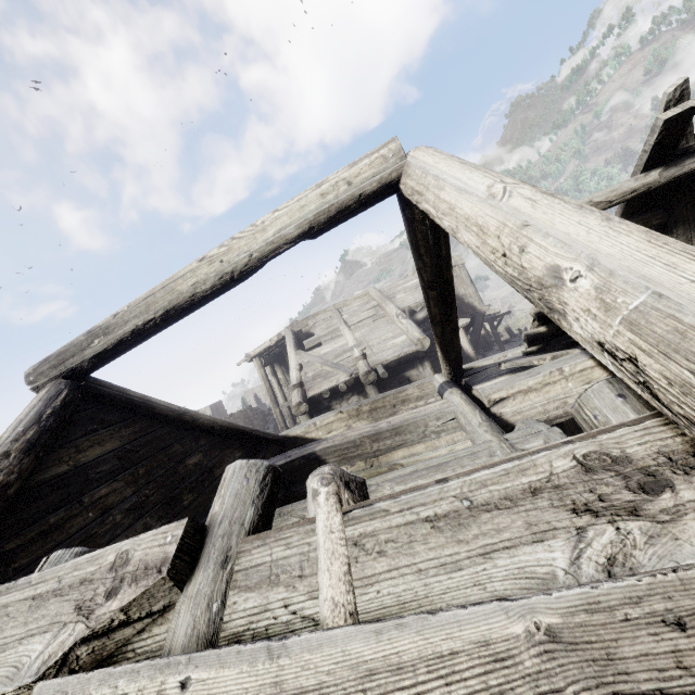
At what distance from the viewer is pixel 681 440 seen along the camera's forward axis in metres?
1.10

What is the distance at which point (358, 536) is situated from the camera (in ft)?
4.07

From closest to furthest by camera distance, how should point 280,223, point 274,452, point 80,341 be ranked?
1. point 280,223
2. point 80,341
3. point 274,452

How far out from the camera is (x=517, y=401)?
17.7ft

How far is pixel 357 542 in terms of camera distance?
1.23 metres

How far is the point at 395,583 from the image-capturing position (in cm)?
108

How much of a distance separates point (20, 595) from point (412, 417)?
502 cm

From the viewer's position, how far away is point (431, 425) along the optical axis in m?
5.59

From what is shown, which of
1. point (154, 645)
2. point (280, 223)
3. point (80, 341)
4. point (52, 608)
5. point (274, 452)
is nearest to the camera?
point (154, 645)

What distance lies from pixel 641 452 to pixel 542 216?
3.26ft

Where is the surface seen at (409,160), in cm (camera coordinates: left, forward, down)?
(-55, 305, -165)

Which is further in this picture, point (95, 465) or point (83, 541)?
point (95, 465)

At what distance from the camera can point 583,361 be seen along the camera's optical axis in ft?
17.2

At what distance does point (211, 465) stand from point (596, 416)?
19.5ft

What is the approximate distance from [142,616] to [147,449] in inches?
167

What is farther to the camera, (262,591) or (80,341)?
(80,341)

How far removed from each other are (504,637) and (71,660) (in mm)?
1375

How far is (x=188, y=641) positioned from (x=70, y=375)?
4.23m

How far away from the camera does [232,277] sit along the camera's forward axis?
3.66 meters

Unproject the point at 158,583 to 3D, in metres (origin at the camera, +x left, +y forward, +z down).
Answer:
(0.67, 1.23, 0.84)

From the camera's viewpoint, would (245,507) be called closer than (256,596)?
No

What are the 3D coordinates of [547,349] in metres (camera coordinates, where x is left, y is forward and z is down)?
(-3.88, 6.72, 0.03)

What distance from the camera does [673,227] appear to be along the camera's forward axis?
4.54 metres
